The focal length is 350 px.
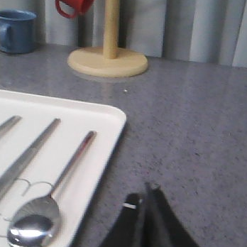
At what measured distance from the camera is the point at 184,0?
2.227 ft

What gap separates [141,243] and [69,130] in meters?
0.349

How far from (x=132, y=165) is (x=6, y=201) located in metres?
0.128

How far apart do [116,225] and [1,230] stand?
8.61 inches

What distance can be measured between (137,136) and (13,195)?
0.163 metres

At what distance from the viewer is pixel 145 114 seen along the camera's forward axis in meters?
0.478

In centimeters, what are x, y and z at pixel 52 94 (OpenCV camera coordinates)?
(-10.4, -4.3, 51.7)

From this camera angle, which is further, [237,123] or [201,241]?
[237,123]

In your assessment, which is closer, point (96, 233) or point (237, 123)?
point (96, 233)

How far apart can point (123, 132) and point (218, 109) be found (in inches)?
6.40

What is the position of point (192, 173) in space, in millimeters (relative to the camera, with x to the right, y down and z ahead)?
(72, 52, 362)

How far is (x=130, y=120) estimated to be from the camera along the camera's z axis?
0.460 metres

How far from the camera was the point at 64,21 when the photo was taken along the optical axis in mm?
723

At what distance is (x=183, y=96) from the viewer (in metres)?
0.540

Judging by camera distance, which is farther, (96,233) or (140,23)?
(140,23)

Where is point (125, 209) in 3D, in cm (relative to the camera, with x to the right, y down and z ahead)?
(0.1, 2.5, 10.0)

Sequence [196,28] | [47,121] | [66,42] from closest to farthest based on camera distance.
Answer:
[47,121] < [196,28] < [66,42]

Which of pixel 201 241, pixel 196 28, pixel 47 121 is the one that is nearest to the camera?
pixel 201 241

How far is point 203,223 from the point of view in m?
0.298

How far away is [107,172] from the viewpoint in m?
0.355

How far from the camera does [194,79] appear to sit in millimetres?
610

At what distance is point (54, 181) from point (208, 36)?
473mm

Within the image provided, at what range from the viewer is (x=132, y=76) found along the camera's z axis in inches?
23.81
